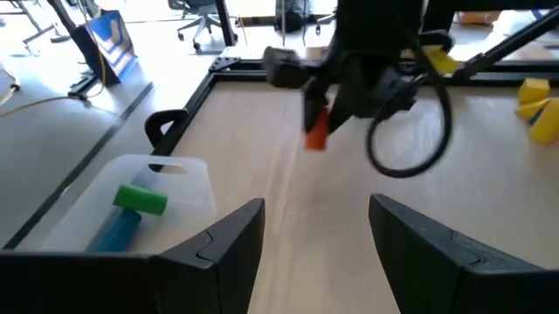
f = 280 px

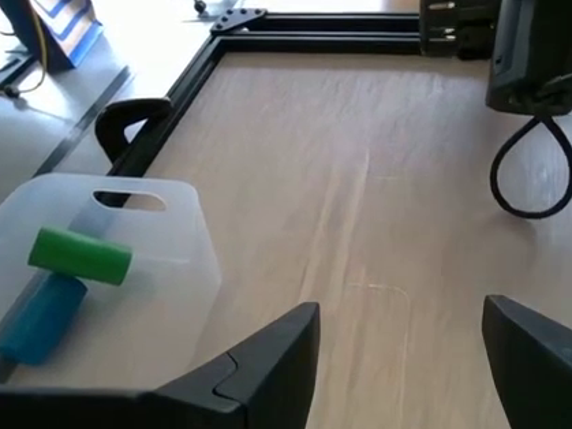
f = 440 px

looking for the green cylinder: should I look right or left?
left
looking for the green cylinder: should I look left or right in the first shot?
left
